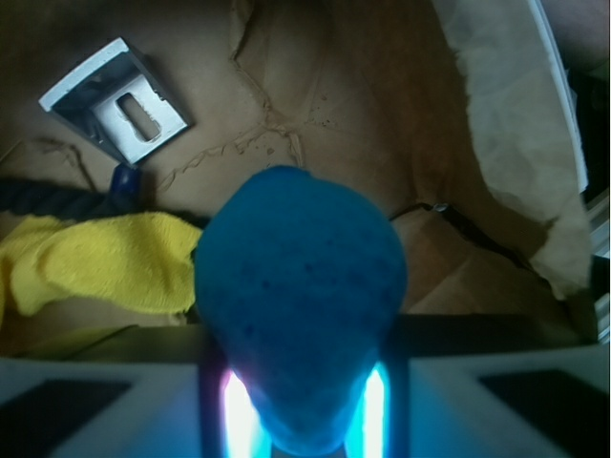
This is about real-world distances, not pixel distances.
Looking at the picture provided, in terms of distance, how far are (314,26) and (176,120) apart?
0.280 feet

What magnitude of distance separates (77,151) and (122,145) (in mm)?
28

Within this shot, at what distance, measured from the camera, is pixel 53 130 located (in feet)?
0.499

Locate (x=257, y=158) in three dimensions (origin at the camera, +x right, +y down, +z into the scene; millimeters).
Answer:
(-18, -42, 175)

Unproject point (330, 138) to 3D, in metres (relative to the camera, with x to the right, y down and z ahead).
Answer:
(0.023, -0.053, 0.176)

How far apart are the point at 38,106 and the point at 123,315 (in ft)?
0.399

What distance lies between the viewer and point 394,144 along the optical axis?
0.180m

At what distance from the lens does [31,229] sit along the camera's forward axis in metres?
0.154

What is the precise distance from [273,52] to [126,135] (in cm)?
8.5

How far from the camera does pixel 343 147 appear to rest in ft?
0.583

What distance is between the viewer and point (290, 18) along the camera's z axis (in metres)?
0.153

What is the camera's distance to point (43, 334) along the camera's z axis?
7.07 inches

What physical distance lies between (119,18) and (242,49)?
0.059 meters

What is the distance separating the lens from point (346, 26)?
0.156 metres

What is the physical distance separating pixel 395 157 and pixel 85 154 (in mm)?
170

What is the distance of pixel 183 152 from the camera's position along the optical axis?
0.167 meters

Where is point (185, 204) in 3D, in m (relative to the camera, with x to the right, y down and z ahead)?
(-0.058, -0.016, 0.175)

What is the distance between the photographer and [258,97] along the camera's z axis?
0.165 metres
